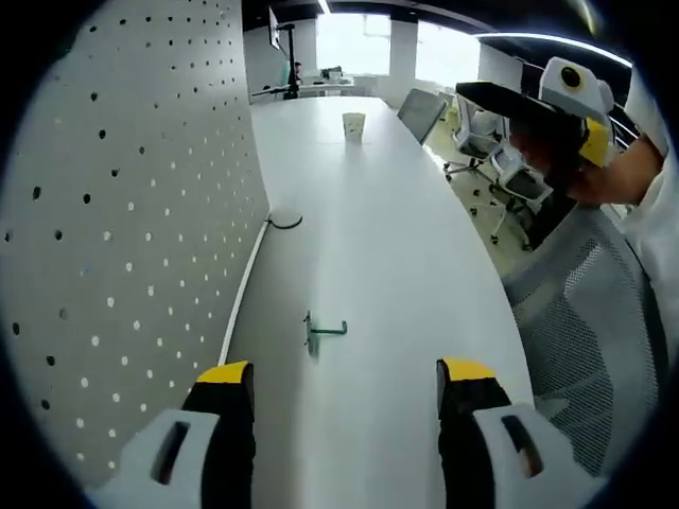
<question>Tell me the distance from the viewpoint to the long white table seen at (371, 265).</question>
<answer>Around 28.9 cm.</answer>
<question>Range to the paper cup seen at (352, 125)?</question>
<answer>Around 57.5 cm.</answer>
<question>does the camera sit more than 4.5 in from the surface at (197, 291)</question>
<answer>Yes.</answer>
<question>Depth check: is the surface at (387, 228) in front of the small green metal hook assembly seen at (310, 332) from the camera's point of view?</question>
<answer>No.</answer>
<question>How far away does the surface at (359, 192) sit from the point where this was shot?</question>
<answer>Around 40.7 cm.</answer>
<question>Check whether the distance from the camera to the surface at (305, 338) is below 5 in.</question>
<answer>No.</answer>
